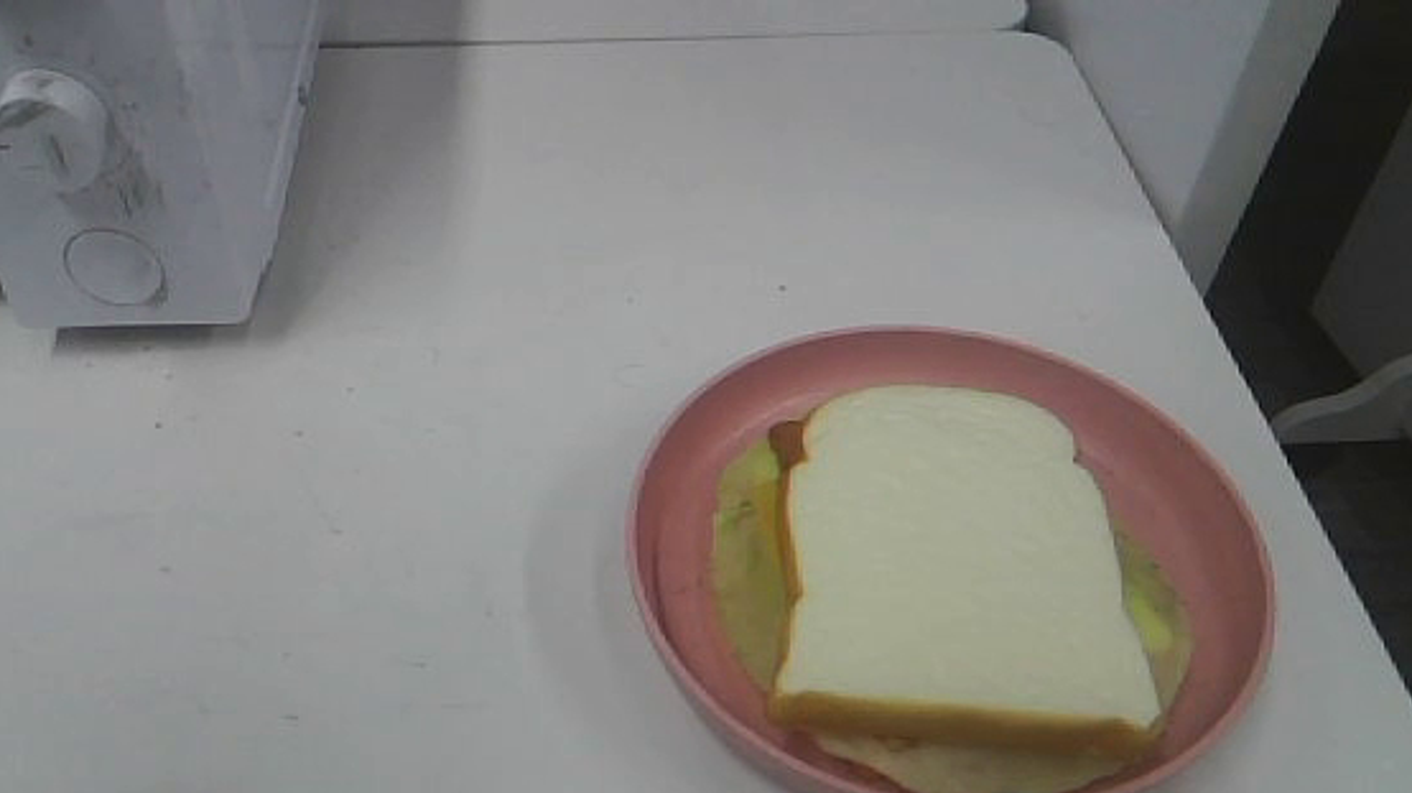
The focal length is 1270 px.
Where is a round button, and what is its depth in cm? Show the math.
Position in the image: (113, 266)
Endpoints: (67, 267), (161, 267)
Span in pixels = 161 - 67 = 94 px
Actual span ≈ 3.6 cm
Depth = focal length · actual span / span in pixels = 1270 · 3.6 / 94 = 48.6 cm
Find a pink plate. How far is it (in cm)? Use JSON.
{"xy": [1168, 490], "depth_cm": 45.0}
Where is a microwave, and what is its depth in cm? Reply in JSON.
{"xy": [75, 151], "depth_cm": 43.5}
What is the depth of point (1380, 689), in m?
0.419
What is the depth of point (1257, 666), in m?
0.388
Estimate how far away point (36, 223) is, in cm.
47.7
